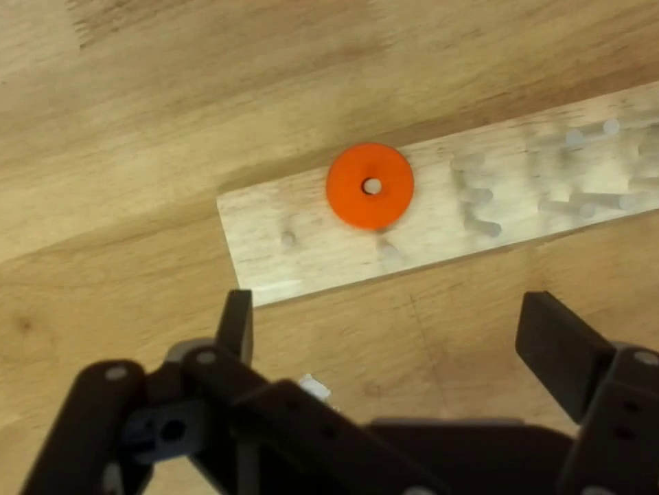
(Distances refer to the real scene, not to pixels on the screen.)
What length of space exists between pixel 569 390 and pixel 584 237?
5.16 inches

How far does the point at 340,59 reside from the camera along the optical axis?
0.759 ft

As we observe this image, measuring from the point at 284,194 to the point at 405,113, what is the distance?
68 millimetres

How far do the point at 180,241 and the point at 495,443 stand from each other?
179 mm

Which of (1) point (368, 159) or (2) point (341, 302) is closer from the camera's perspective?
(1) point (368, 159)

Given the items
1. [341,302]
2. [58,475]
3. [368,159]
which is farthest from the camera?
[341,302]

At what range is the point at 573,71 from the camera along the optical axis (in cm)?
23.9

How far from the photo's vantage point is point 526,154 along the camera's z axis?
0.230 metres

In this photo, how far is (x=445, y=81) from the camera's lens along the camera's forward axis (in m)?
0.236

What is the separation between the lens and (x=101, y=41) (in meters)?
0.223

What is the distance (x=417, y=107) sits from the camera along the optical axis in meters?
0.236

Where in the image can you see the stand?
(430, 214)

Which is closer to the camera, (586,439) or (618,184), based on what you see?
(586,439)

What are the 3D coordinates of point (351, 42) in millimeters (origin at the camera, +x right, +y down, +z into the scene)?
(10, -93, 231)

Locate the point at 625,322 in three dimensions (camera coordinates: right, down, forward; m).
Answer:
(0.141, 0.036, 0.254)

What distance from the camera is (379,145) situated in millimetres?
220

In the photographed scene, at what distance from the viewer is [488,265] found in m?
0.246

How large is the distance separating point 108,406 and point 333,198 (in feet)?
0.478
